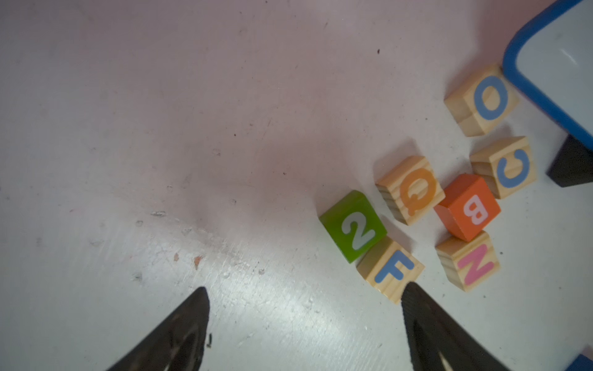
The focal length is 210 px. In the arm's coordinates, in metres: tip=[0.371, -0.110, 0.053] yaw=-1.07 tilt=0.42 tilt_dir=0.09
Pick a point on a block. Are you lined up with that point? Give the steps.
Block: at (410, 189)
Where the gripper would land: (286, 259)
Error right in the image ≈ 0.075 m
Error up in the image ≈ 0.043 m
Image right, in the arm's axes = (cos(yaw), sin(yaw)) = (cos(-1.07), sin(-1.07)) = (0.480, -0.877)
Image up, in the arm's axes = (-sin(yaw), cos(yaw)) = (0.877, 0.480)
Move = error right · image right + error up · image up = 0.075 · (0.480, -0.877) + 0.043 · (0.877, 0.480) = (0.074, -0.045) m
Goal = tip + move = (0.371, -0.110) + (0.074, -0.045) = (0.445, -0.155) m
Distance to move = √(0.074² + (-0.045)²) = 0.087 m
Lined up (within 0.02 m)? 0.087 ≥ 0.02, so no
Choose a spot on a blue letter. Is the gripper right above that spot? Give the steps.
Blue letter: at (493, 81)
Where the gripper would land: (286, 259)
Error right in the image ≈ 0.126 m
Error up in the image ≈ 0.105 m
Image right, in the arm's axes = (cos(yaw), sin(yaw)) = (cos(-1.07), sin(-1.07)) = (0.480, -0.877)
Image up, in the arm's axes = (-sin(yaw), cos(yaw)) = (0.877, 0.480)
Move = error right · image right + error up · image up = 0.126 · (0.480, -0.877) + 0.105 · (0.877, 0.480) = (0.153, -0.060) m
Goal = tip + move = (0.371, -0.110) + (0.153, -0.060) = (0.524, -0.170) m
Distance to move = √(0.153² + (-0.060)²) = 0.164 m
Lined up (within 0.02 m)? 0.164 ≥ 0.02, so no
